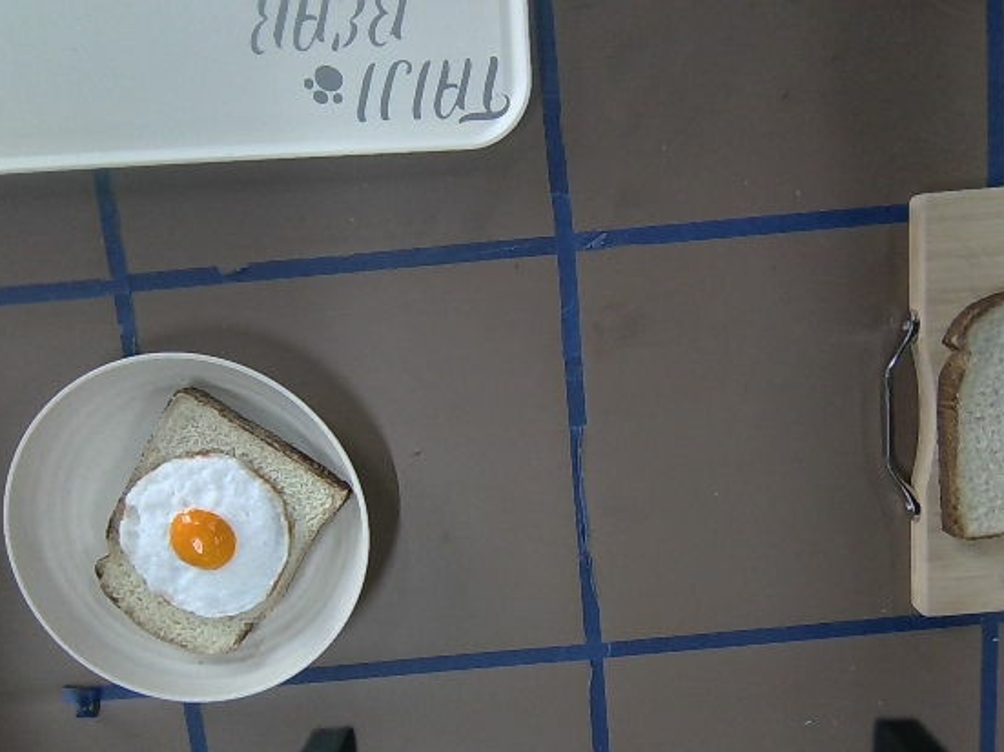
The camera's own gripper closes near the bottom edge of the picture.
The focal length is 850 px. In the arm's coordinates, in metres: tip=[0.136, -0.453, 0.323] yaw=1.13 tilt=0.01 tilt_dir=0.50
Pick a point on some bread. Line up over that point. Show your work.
Bread: at (197, 423)
Spot straight below the gripper: (563, 470)
Error right in the image ≈ -0.197 m
Error up in the image ≈ 0.034 m
Image right, in the arm's axes = (cos(yaw), sin(yaw)) = (cos(1.13), sin(1.13)) = (0.427, 0.904)
Image up, in the arm's axes = (-sin(yaw), cos(yaw)) = (-0.904, 0.427)
Move = error right * image right + error up * image up = -0.197 * (0.427, 0.904) + 0.034 * (-0.904, 0.427) = (-0.115, -0.164) m
Target = tip + move = (0.136, -0.453) + (-0.115, -0.164) = (0.021, -0.617) m
Length of the move = sqrt((-0.115)^2 + (-0.164)^2) = 0.200 m
Lined up already (within 0.02 m)? 0.200 >= 0.02, so no
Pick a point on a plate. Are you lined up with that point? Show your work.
Plate: at (79, 450)
Spot straight below the gripper: (563, 470)
Error right in the image ≈ -0.270 m
Error up in the image ≈ 0.019 m
Image right, in the arm's axes = (cos(yaw), sin(yaw)) = (cos(1.13), sin(1.13)) = (0.427, 0.904)
Image up, in the arm's axes = (-sin(yaw), cos(yaw)) = (-0.904, 0.427)
Move = error right * image right + error up * image up = -0.270 * (0.427, 0.904) + 0.019 * (-0.904, 0.427) = (-0.132, -0.236) m
Target = tip + move = (0.136, -0.453) + (-0.132, -0.236) = (0.004, -0.689) m
Length of the move = sqrt((-0.132)^2 + (-0.236)^2) = 0.270 m
Lined up (within 0.02 m)? 0.270 >= 0.02, so no
